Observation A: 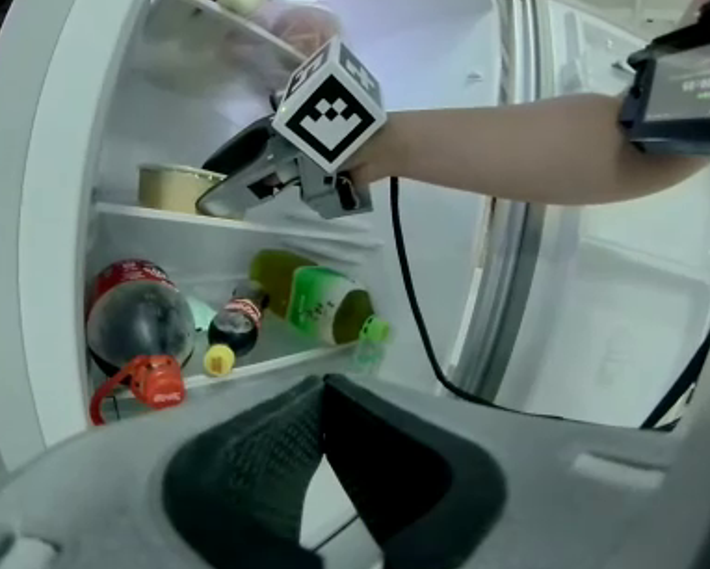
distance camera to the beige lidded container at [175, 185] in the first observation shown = 8.9 in
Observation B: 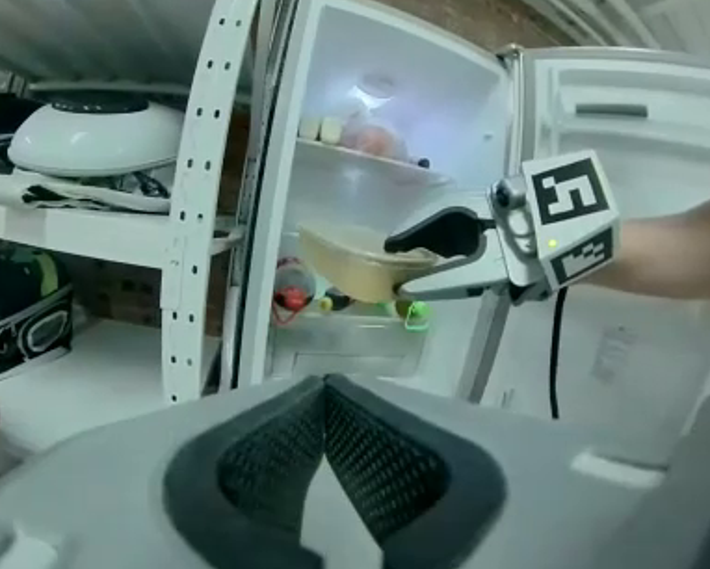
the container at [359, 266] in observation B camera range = 9.8 in
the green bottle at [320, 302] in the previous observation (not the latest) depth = 16.6 in
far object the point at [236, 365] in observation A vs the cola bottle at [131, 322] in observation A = the point at [236, 365] in observation A
